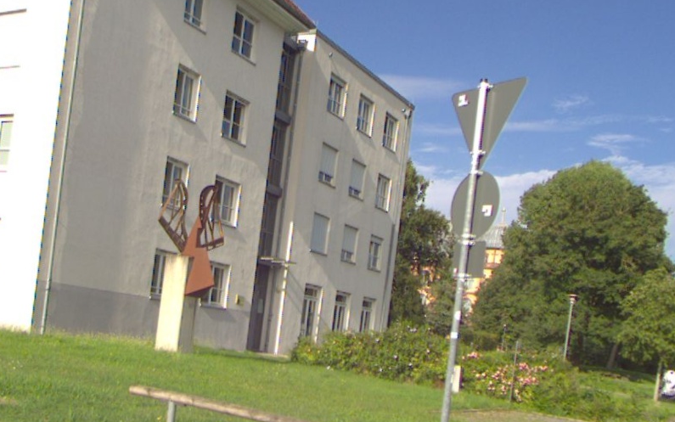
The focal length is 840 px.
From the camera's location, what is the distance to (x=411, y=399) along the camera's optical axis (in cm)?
1888

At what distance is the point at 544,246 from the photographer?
75.5m

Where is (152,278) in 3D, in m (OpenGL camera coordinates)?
(-5.51, -1.91, -24.45)

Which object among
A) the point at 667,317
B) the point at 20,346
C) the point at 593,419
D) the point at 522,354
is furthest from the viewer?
the point at 667,317

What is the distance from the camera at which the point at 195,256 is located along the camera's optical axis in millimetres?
20891

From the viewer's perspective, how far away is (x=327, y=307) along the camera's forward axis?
35.2m

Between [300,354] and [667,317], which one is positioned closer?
[300,354]

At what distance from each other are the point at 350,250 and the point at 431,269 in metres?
40.3

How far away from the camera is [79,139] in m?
21.6

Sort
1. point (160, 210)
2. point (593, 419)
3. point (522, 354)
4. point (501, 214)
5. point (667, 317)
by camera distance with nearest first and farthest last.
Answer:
point (501, 214) → point (593, 419) → point (160, 210) → point (522, 354) → point (667, 317)

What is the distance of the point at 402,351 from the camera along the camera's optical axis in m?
25.7

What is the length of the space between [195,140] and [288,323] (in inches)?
355

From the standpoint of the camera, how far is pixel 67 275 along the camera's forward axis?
21248mm

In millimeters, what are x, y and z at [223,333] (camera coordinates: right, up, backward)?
(-3859, -3980, -28148)

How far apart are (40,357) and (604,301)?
61.9m

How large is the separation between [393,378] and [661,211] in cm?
5611

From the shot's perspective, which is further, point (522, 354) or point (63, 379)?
point (522, 354)

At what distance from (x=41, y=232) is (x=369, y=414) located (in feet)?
34.9

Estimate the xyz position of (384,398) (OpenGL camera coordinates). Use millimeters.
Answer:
(1009, -3955, -18493)

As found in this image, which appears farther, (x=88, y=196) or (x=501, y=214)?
(x=88, y=196)

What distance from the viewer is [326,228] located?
3498cm

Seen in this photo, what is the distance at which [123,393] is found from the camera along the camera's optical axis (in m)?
11.4

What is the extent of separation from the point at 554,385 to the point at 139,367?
1600cm
